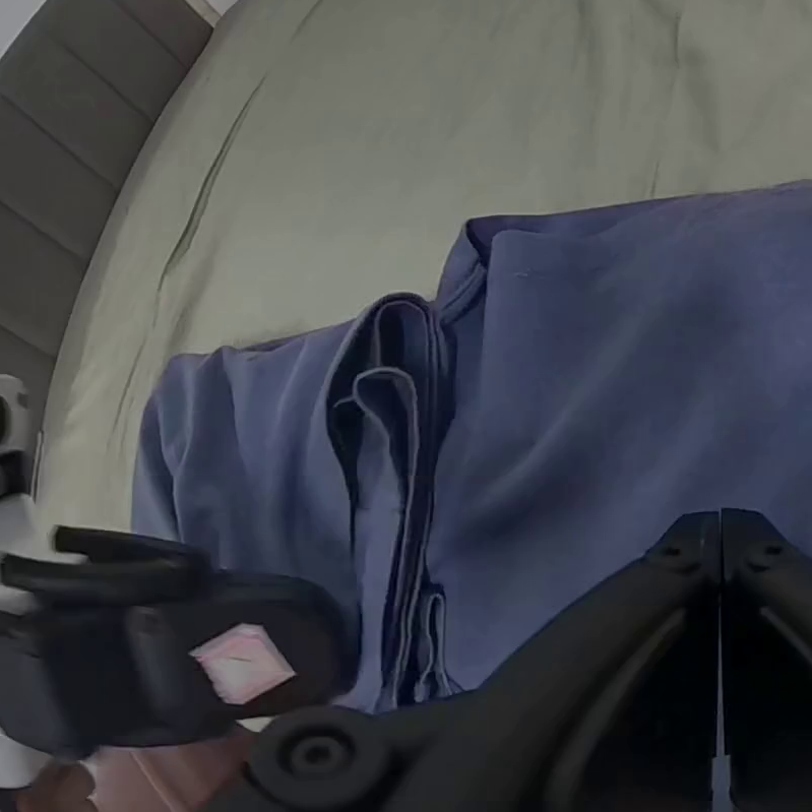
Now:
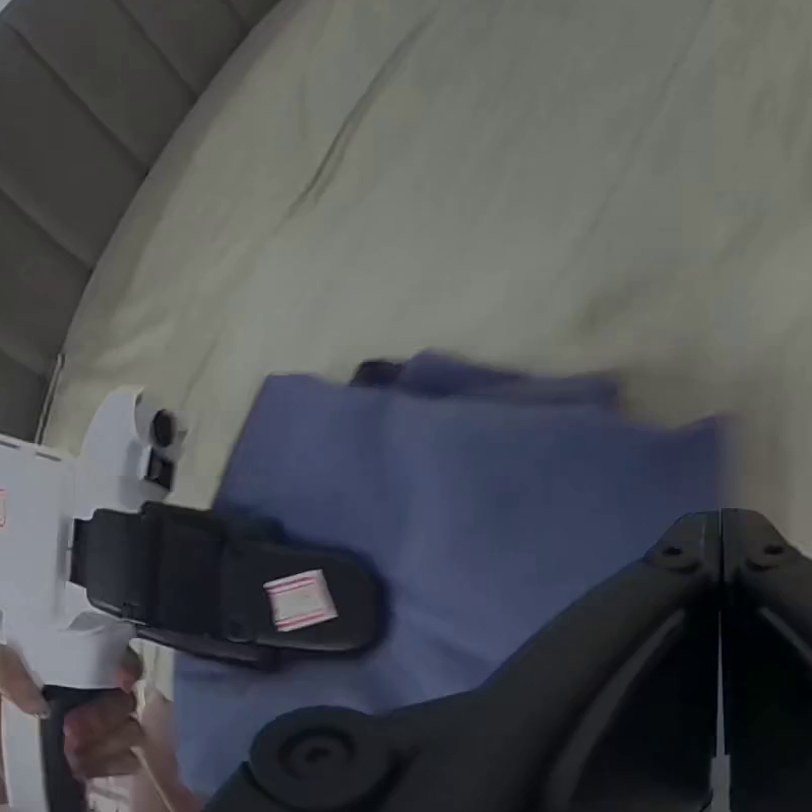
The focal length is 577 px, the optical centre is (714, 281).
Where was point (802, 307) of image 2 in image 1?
[427, 227]
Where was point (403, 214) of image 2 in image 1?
[234, 238]
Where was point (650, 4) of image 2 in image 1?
[393, 26]
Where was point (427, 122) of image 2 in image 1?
[252, 165]
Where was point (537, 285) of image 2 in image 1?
[294, 261]
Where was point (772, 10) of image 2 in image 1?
[467, 3]
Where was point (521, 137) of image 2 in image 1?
[300, 158]
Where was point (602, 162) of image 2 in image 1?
[339, 161]
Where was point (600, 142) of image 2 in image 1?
[340, 147]
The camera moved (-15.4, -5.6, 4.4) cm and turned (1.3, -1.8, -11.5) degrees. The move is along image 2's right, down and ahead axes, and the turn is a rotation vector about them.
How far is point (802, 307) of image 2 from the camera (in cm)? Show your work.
In image 1: (427, 227)
Lens distortion: too large to triangulate
Estimated depth ≈ 21.4 cm
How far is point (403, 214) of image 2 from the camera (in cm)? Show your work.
In image 1: (234, 238)
Lens distortion: too large to triangulate
Estimated depth ≈ 29.8 cm
